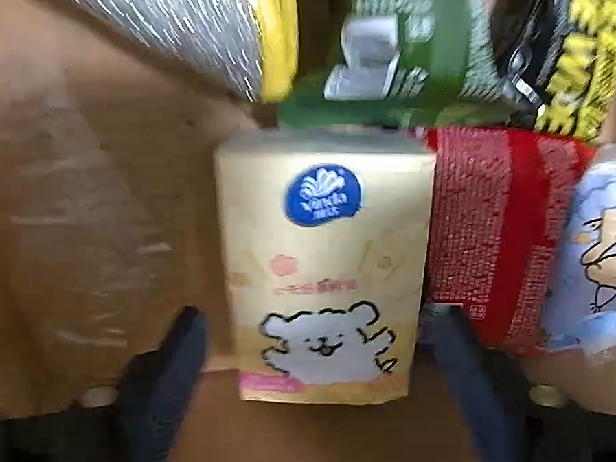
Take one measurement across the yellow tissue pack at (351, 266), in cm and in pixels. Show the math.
True size ≈ 6.4 cm
Opposite edges: (223, 265), (424, 268)
Size in the image = √((424 - 223)² + (268 - 265)²) = 201 px
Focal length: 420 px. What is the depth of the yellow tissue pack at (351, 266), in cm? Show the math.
Distance = focal length · true size / size in the image = 420 · 6.4 / 201 = 13.4 cm
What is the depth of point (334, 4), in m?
0.126
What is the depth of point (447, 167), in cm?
14.3
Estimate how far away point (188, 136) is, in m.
0.158
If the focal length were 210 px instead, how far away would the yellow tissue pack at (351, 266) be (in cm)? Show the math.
Distance = focal length · true size / size in the image = 210 · 6.4 / 201 = 6.7 cm
